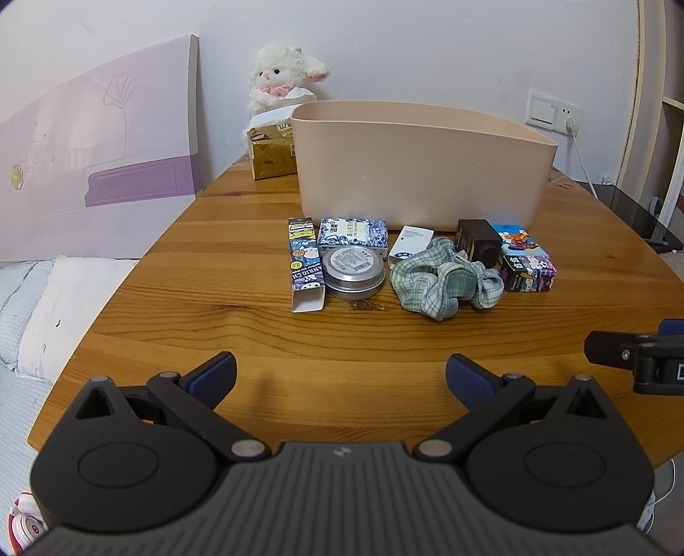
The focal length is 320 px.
How far away from the viewer does the surface at (213,64) sit in millimetres? A rough figure will do. Reply in plain English.
Answer: Along the camera's viewing axis, the surface at (213,64) is 566 millimeters out.
The surface at (523,193) — depth in millimetres? A rough figure will do. Reply in plain English.
Answer: The range from the camera to the surface at (523,193) is 291 millimeters.
Which object, the surface at (583,218) or the surface at (520,273), has more distance to the camera? Reply in plain English.
Answer: Between the surface at (583,218) and the surface at (520,273), the one lying at greater depth is the surface at (583,218).
Estimate how far from the lens the surface at (573,150) is. [millimetres] A rough figure will do. Reply in plain English.
Answer: In camera coordinates, the surface at (573,150) has a depth of 643 millimeters.
How far from the camera would you say the surface at (430,277) is in millimetres? A rough figure will do. Reply in plain English.
Answer: The distance from the camera to the surface at (430,277) is 228 millimeters.
What distance separates the surface at (153,303) from the camera in millimetres? A rough figure will do. Reply in plain English.
Answer: In camera coordinates, the surface at (153,303) has a depth of 242 millimeters.
Estimate the true distance between the surface at (213,64) and the surface at (430,277). [millimetres] A rough figure will do. Reply in plain English.
Answer: Straight-line distance, the surface at (213,64) to the surface at (430,277): 698 millimeters.
